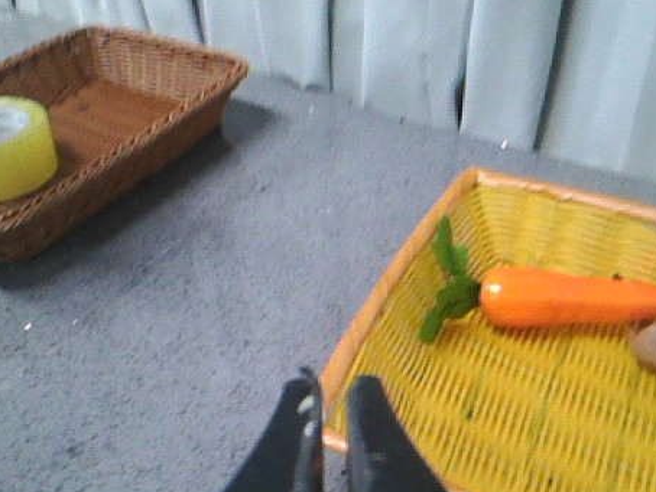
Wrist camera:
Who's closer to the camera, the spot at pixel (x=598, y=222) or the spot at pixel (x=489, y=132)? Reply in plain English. The nearer one is the spot at pixel (x=598, y=222).
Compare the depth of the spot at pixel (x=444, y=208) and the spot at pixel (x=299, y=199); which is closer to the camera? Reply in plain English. The spot at pixel (x=444, y=208) is closest.
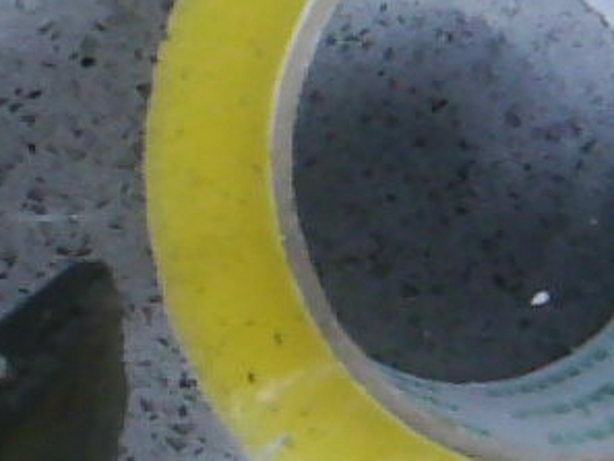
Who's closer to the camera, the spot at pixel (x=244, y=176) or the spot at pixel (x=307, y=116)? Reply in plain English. The nearer one is the spot at pixel (x=244, y=176).
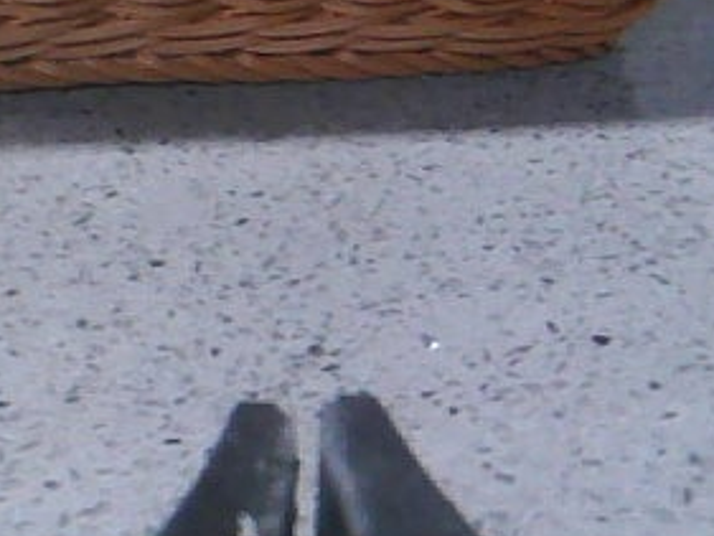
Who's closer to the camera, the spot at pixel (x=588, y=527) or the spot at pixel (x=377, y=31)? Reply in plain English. The nearer one is the spot at pixel (x=588, y=527).
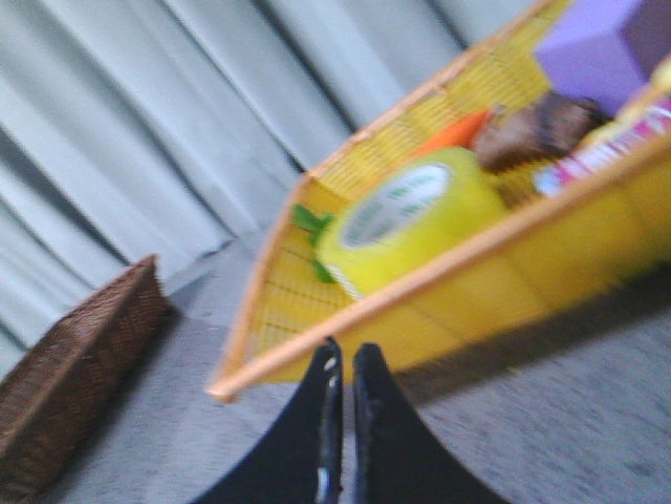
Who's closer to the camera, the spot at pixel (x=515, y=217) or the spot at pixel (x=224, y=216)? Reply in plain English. The nearer one is the spot at pixel (x=515, y=217).
